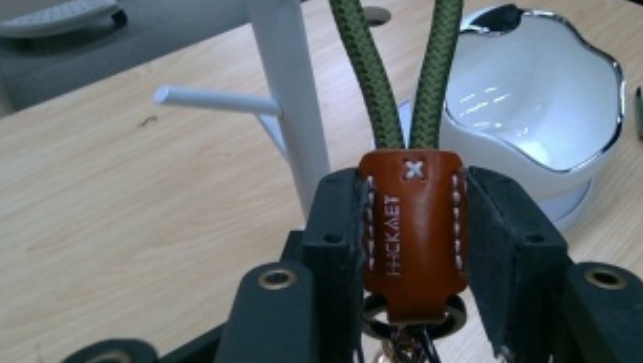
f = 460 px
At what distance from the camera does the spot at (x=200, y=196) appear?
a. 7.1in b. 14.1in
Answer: b. 14.1in
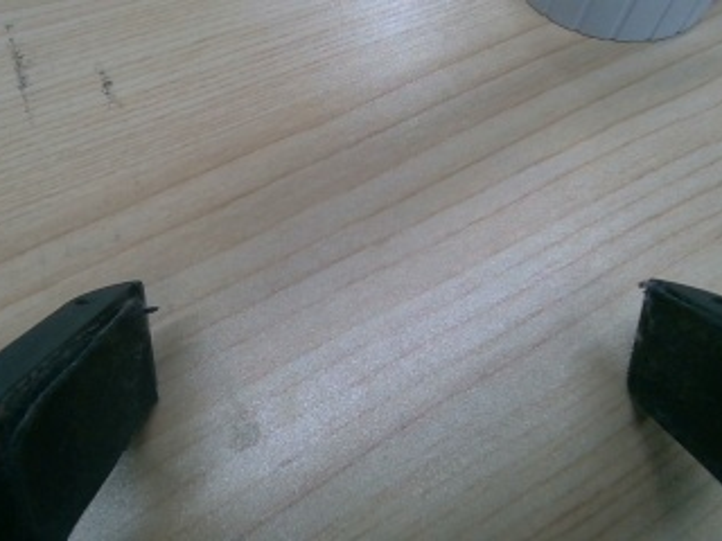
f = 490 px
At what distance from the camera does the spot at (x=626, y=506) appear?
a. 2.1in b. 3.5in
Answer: b. 3.5in
